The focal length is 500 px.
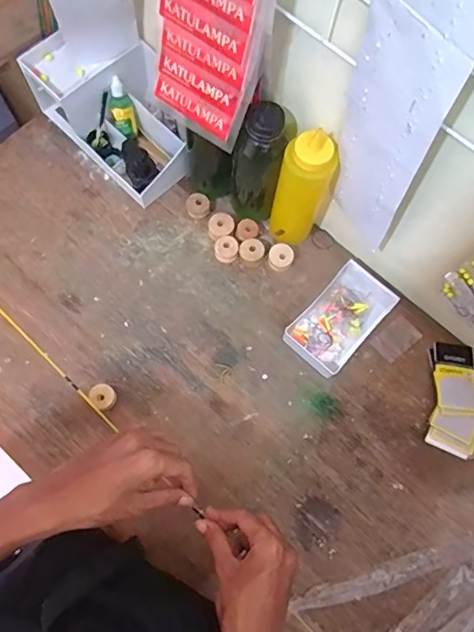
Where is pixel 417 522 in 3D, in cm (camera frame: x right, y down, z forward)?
(21.5, 24.6, 59.5)

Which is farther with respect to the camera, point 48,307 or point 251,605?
point 48,307

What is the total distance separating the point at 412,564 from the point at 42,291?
568 mm

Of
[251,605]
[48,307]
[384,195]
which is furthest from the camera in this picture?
[48,307]

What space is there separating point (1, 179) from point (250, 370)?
1.464ft

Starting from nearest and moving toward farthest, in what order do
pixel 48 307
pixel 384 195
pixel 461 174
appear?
pixel 461 174
pixel 384 195
pixel 48 307

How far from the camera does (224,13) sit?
44.0cm

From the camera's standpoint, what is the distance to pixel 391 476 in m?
0.61

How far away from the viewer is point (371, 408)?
2.087 feet

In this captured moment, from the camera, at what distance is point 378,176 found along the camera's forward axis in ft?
1.66

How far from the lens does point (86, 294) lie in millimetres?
669

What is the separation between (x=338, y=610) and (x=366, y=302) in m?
0.37

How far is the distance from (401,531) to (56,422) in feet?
1.44

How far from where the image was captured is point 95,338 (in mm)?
651

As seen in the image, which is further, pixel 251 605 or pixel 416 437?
pixel 416 437

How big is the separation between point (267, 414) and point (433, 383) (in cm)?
21.9

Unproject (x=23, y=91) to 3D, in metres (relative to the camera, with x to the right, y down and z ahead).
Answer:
(-0.325, -0.342, 0.760)

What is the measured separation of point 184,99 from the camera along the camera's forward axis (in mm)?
546

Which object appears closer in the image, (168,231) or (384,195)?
(384,195)

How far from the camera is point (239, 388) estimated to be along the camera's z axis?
640mm

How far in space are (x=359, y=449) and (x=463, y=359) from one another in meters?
0.18

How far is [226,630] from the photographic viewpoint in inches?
16.26

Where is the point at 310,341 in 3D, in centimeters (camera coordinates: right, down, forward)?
(9.5, 3.3, 64.8)
